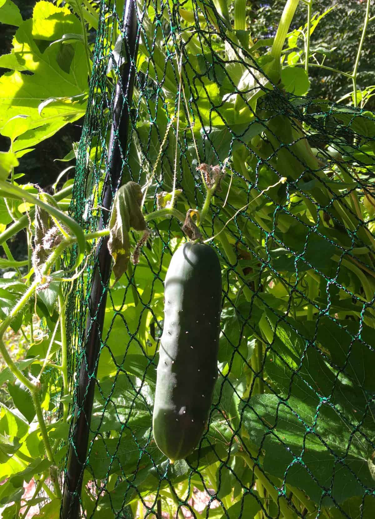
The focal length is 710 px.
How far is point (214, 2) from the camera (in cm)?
91.6
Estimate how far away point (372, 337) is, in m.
0.854
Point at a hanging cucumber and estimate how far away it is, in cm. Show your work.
Position in the image: (187, 350)
Endpoints: (176, 459), (198, 244)
Apparent size = √((198 − 176)² + (459 − 244)²) = 216 px
True size ≈ 19.5 cm
Distance from the camera = focal length × true size / apparent size = 710 × 19.5 / 216 = 64.1 cm
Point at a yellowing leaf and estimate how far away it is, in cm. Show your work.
Position in the image: (123, 225)
Endpoints: (115, 282), (131, 181)
Apparent size = √((131 − 115)² + (282 − 181)²) = 102 px
True size ≈ 9.5 cm
Distance from the camera = focal length × true size / apparent size = 710 × 9.5 / 102 = 66.1 cm
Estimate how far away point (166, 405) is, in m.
0.634
